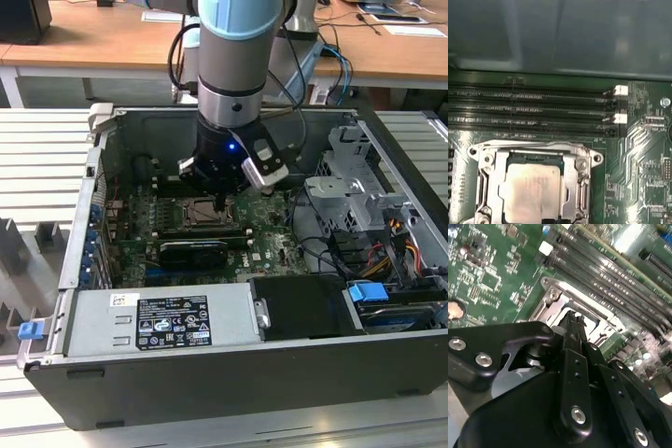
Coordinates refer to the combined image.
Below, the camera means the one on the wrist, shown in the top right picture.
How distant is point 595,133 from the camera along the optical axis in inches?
7.98

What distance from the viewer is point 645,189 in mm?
203

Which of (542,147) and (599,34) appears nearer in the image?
(599,34)

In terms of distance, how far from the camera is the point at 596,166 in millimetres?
202

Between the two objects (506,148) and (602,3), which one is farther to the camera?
(506,148)

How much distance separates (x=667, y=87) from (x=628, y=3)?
0.117m

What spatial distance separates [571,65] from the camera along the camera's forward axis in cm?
19.6

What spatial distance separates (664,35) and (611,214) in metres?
0.129

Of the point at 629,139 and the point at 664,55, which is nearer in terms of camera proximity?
the point at 664,55

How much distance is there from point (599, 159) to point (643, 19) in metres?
0.109

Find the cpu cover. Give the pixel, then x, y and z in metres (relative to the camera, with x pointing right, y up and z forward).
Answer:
(487,170), at (-0.054, -0.043, 0.191)

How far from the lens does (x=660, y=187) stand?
0.670ft

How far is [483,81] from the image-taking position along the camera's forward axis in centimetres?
20.3

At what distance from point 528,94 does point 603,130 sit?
0.205 feet

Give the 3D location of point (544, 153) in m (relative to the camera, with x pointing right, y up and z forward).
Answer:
(-0.011, -0.031, 0.197)

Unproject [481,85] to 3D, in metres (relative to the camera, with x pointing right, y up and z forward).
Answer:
(-0.061, 0.020, 0.203)

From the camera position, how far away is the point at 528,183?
187mm

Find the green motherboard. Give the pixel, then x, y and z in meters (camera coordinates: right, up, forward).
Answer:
(661, 186), at (0.077, -0.056, 0.204)

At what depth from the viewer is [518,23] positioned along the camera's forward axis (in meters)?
0.138
